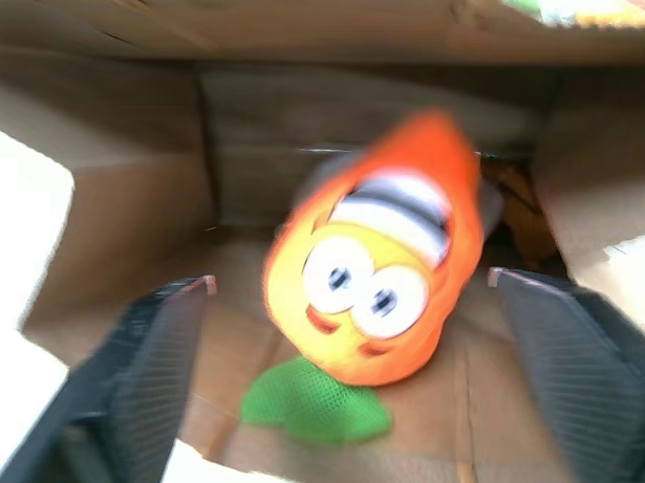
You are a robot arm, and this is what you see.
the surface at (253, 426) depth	13 centimetres
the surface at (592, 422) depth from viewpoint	7 centimetres
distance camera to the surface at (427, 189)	14 centimetres
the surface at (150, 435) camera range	7 centimetres
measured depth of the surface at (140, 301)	8 centimetres
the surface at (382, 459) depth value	12 centimetres
